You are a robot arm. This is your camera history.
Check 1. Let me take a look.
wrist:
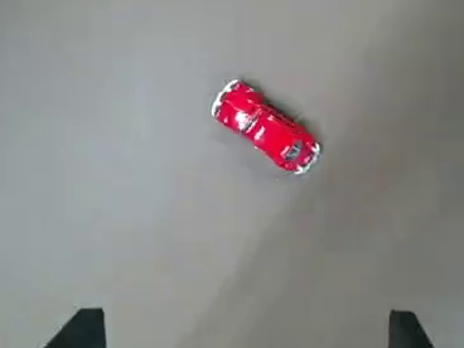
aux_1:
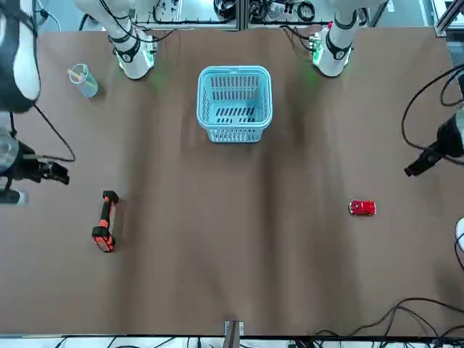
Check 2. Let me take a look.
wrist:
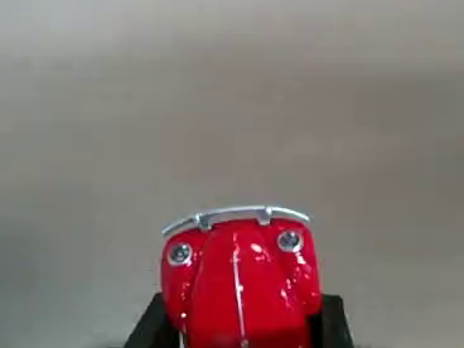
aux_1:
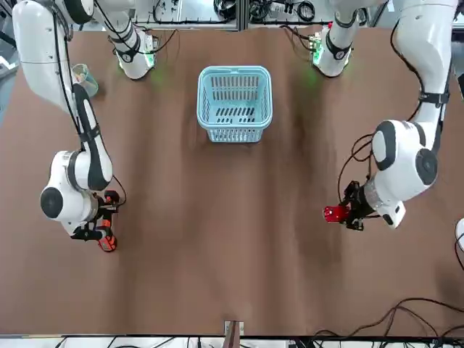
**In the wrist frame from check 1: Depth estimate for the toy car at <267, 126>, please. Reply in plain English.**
Approximately 46.9 cm.

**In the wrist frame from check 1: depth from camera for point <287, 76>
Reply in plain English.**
Around 48.8 cm.

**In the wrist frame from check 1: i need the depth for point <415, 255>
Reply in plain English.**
Point <415, 255> sits about 51.2 cm away.

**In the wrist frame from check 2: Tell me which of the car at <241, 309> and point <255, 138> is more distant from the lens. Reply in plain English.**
I think point <255, 138>.

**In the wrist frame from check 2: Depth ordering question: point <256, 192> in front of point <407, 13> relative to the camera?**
no

